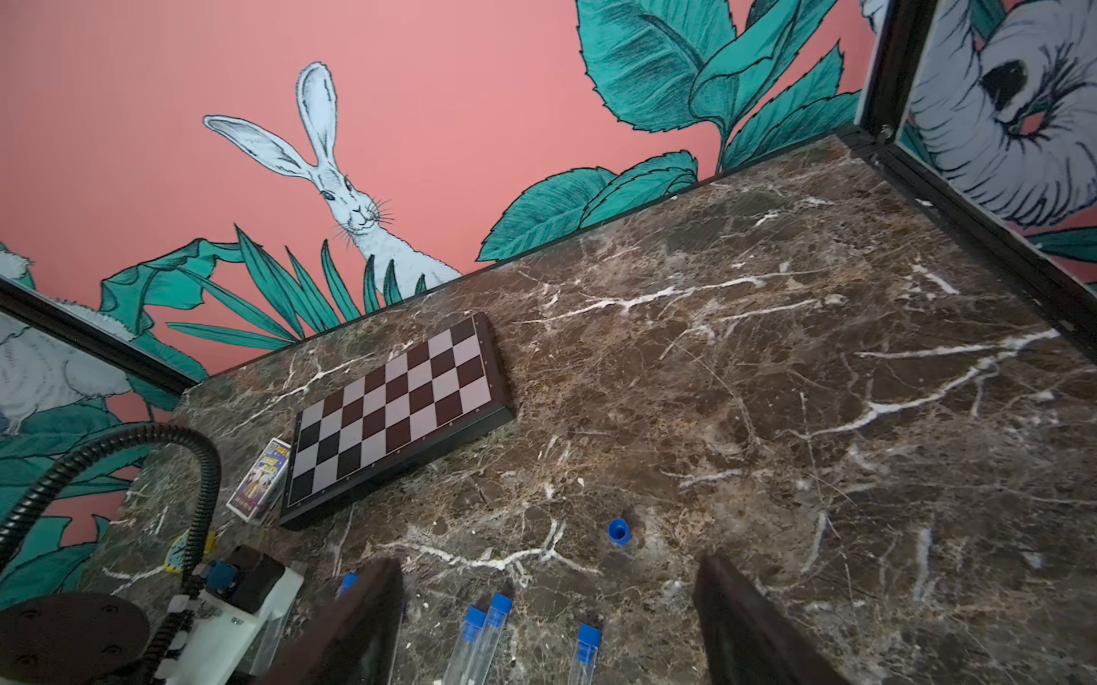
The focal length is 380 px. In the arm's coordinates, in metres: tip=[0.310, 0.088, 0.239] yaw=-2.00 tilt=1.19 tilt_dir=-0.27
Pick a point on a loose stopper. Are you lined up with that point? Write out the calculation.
Loose stopper: at (619, 530)
Where the gripper would land, going straight down: (670, 649)
Offset right in the picture ≈ -0.024 m
Offset up in the picture ≈ 0.072 m
Picture right, in the arm's axes = (cos(yaw), sin(yaw)) = (cos(-2.00), sin(-2.00)) = (-0.416, -0.909)
Picture up, in the arm's axes = (-sin(yaw), cos(yaw)) = (0.909, -0.416)
Move = offset right · picture right + offset up · picture up = -0.024 · (-0.416, -0.909) + 0.072 · (0.909, -0.416) = (0.075, -0.008) m
Goal = tip + move = (0.310, 0.088) + (0.075, -0.008) = (0.385, 0.080) m
Distance to move = √(0.075² + (-0.008)²) = 0.075 m
Lined up (within 0.02 m)? 0.075 ≥ 0.02, so no
